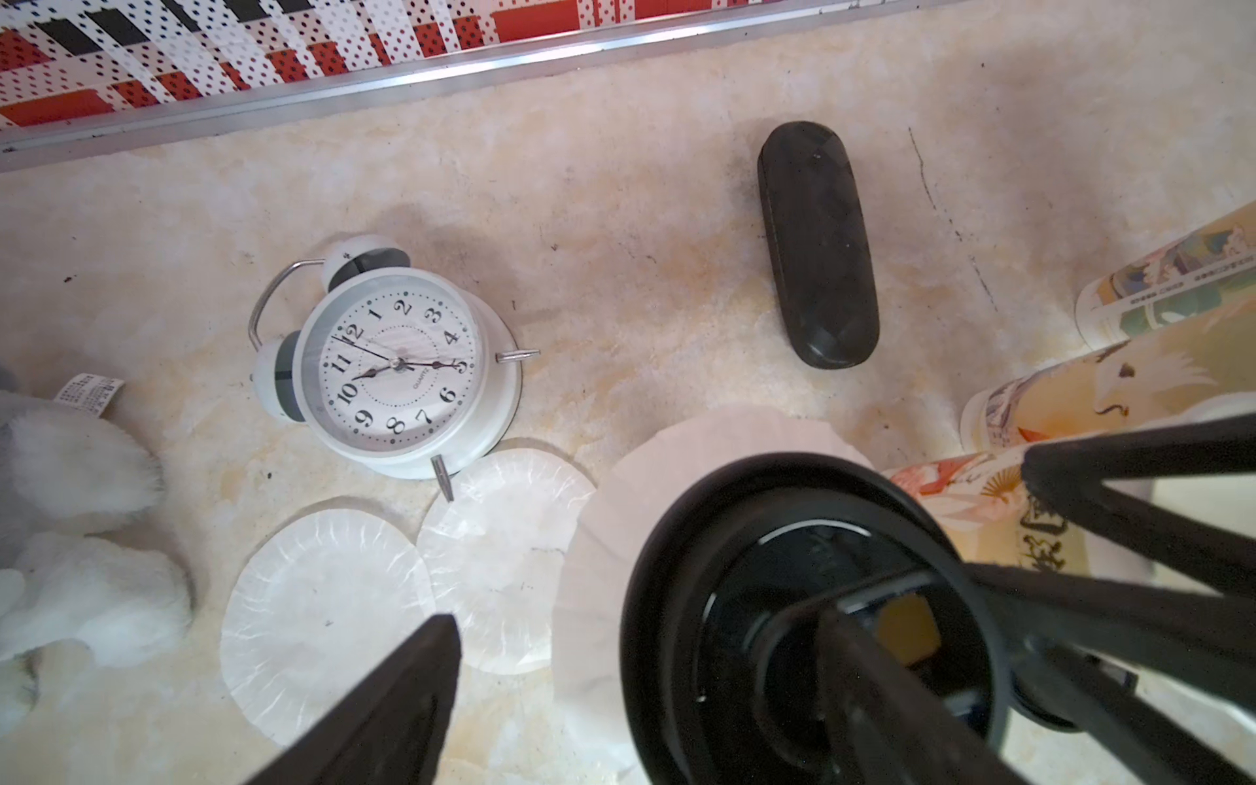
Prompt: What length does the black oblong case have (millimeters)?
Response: 161 millimetres

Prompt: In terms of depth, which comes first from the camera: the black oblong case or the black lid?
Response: the black lid

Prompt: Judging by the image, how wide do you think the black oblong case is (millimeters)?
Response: 61 millimetres

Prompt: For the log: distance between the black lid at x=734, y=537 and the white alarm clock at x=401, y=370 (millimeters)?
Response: 217 millimetres

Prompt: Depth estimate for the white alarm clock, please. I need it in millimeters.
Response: 246 millimetres

